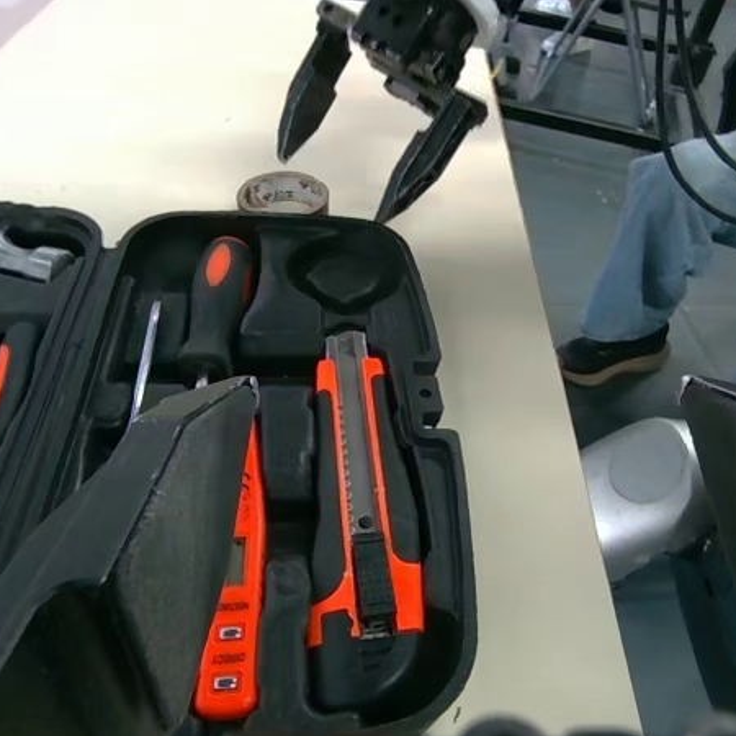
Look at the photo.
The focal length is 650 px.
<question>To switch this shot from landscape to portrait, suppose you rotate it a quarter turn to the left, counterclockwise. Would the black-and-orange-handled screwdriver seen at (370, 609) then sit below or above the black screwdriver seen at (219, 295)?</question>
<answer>above</answer>
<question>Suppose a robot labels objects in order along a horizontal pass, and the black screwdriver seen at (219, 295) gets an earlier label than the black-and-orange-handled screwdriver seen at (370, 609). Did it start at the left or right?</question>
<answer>left</answer>
